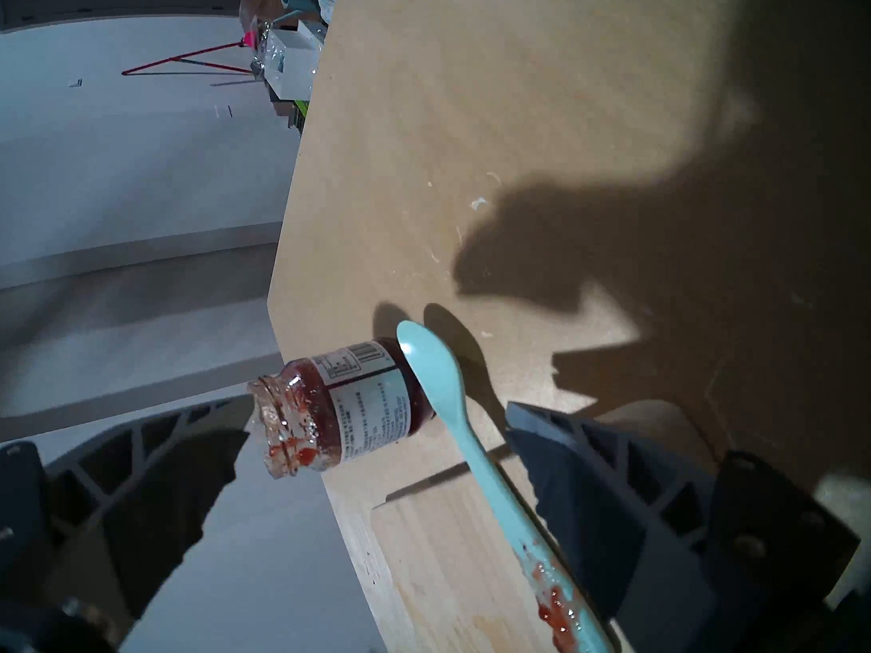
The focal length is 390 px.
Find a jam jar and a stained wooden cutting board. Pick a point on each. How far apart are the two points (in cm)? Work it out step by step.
Jam jar: pixel (338, 404), depth ≈ 17.5 cm
Stained wooden cutting board: pixel (455, 572), depth ≈ 18.9 cm
Offset across the image ≈ 11.2 cm
Depth offset = 18.9 − 17.5 = 1.4 cm
Straight-line distance = √(offset across the image² + depth offset²) = √(11.2² + 1.4²) = 11.3 cm
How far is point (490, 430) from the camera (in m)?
0.174
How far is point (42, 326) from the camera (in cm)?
156.4
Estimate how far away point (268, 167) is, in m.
2.216
